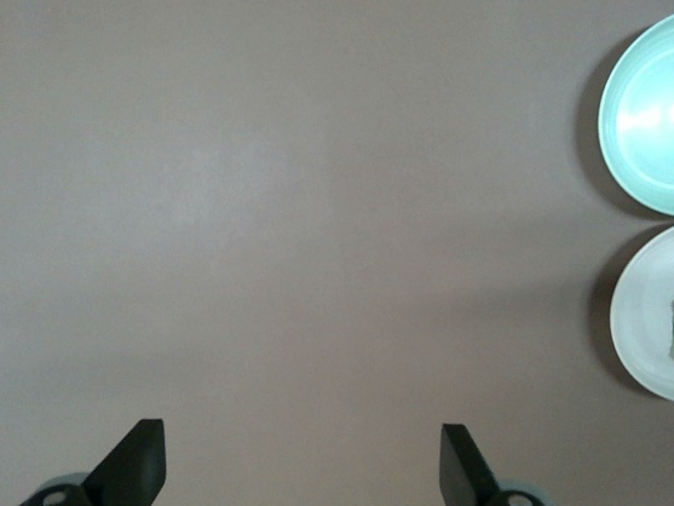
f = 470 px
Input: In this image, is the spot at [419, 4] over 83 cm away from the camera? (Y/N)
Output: N
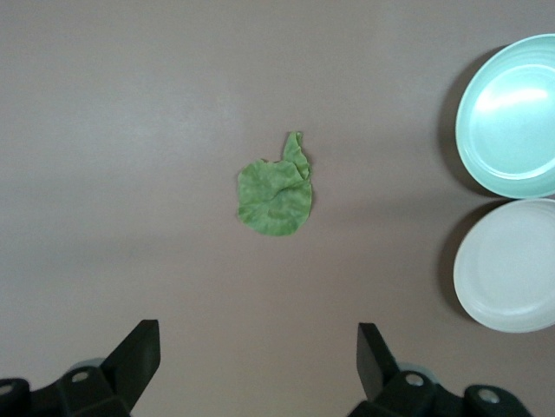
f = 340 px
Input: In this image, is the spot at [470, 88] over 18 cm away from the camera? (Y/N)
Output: Y
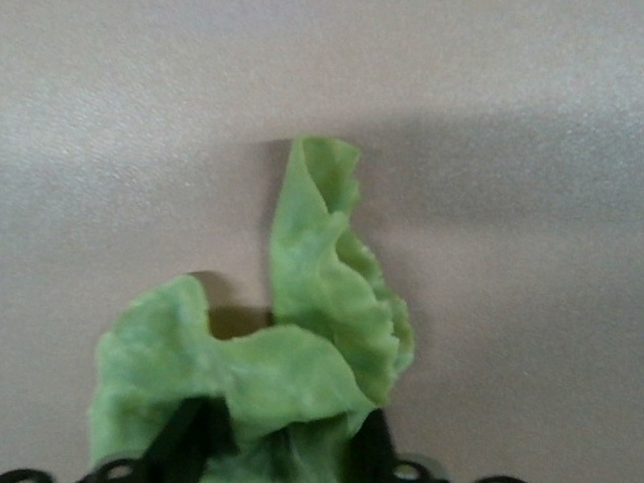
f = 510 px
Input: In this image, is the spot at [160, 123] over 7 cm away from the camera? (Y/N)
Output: Y
